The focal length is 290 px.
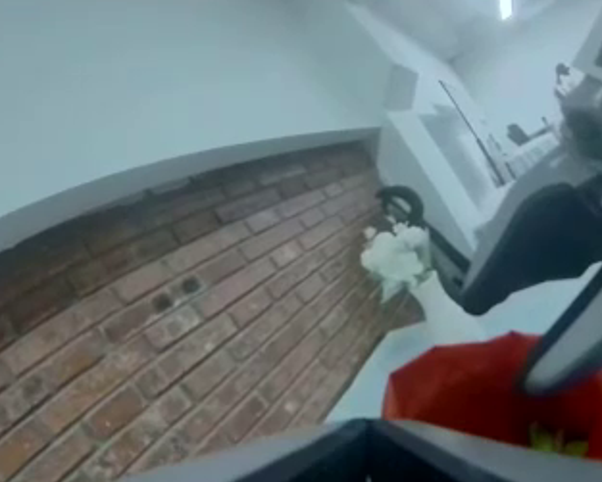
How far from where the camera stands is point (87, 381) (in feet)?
1.420

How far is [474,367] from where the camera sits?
0.689ft

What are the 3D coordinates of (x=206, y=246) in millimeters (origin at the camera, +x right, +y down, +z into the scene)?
(-225, 11, 694)

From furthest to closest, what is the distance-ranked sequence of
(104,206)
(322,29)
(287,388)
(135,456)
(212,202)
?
(322,29) → (212,202) → (287,388) → (104,206) → (135,456)

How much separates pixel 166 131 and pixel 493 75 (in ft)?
19.559

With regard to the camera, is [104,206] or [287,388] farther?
[287,388]

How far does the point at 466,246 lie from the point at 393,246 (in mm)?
966

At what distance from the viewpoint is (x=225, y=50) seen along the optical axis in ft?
2.737

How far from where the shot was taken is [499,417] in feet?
0.614

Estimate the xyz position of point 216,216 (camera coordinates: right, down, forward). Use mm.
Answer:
(-215, -65, 745)

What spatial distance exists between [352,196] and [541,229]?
1024 mm

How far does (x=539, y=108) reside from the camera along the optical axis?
12.981 feet

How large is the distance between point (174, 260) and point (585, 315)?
0.678m

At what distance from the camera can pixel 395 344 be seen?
0.757 metres

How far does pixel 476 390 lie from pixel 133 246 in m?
0.650

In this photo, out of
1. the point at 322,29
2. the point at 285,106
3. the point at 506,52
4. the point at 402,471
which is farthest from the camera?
the point at 506,52

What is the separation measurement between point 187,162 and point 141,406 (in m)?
0.503

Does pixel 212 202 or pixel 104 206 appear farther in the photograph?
pixel 212 202

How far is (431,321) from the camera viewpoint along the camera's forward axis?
478 millimetres

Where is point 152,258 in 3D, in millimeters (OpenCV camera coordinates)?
(-319, 32, 608)

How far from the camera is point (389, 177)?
4.416 feet

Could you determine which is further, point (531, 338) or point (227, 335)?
point (227, 335)

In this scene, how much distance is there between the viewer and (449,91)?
1.996 metres
